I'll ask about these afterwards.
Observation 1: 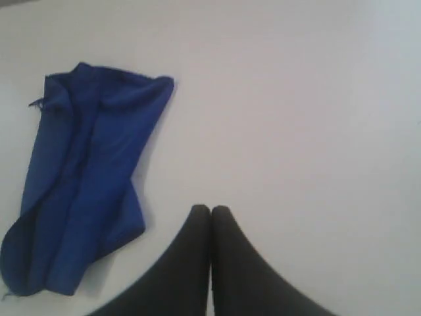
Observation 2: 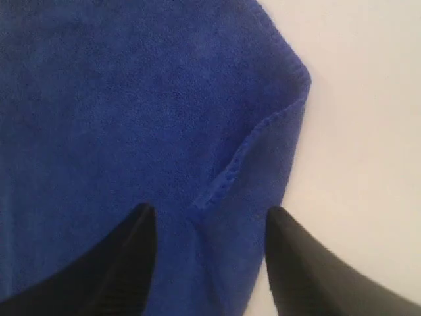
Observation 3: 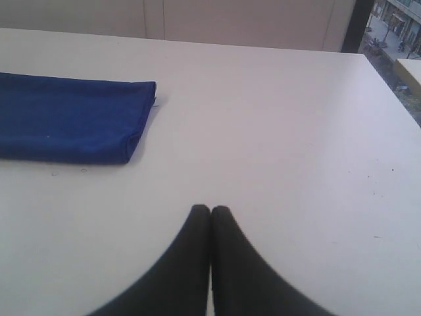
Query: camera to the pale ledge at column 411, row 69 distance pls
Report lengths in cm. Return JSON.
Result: {"estimate_cm": 65.3}
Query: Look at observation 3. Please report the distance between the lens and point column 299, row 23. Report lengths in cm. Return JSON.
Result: {"estimate_cm": 95.0}
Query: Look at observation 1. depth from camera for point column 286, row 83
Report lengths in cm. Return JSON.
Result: {"estimate_cm": 42.0}
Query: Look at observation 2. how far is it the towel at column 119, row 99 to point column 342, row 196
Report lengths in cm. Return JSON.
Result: {"estimate_cm": 14.1}
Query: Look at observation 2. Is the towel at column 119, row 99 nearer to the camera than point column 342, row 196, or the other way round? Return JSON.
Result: {"estimate": "point column 342, row 196"}
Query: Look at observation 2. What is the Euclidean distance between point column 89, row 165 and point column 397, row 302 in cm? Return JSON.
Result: {"estimate_cm": 18.8}
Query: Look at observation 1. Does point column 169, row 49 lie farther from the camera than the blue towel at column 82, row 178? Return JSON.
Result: {"estimate": true}
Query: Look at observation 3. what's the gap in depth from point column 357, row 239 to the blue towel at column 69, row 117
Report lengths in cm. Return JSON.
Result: {"estimate_cm": 12.9}
